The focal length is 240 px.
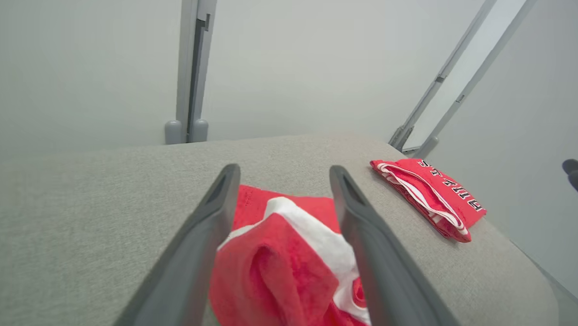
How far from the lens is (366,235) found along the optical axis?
7.1 cm

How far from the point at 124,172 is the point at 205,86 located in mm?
364

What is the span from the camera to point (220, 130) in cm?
70.5

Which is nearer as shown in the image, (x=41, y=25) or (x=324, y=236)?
(x=324, y=236)

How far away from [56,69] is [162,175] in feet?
1.170

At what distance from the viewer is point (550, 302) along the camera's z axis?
332 millimetres

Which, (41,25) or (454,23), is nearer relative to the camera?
(41,25)

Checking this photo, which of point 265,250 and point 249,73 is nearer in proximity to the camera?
point 265,250

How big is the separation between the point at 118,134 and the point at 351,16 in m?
0.689

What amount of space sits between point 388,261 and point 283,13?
2.093ft

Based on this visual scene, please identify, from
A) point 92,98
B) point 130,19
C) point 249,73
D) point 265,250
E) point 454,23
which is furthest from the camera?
point 454,23

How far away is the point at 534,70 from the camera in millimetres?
675

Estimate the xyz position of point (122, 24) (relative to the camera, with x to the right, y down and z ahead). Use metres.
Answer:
(-0.315, -0.261, 0.429)

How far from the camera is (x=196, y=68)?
563mm

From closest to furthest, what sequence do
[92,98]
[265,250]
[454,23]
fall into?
1. [265,250]
2. [92,98]
3. [454,23]

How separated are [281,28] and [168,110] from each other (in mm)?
350

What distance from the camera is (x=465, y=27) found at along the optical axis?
84.7cm

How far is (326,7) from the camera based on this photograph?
0.606 meters

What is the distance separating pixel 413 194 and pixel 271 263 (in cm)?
34.7

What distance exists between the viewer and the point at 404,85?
997mm

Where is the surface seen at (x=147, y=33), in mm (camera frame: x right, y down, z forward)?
(-282, -257, 458)

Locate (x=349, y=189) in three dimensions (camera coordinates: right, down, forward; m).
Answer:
(0.023, 0.010, 0.089)

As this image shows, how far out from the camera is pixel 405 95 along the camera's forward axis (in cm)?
104.1
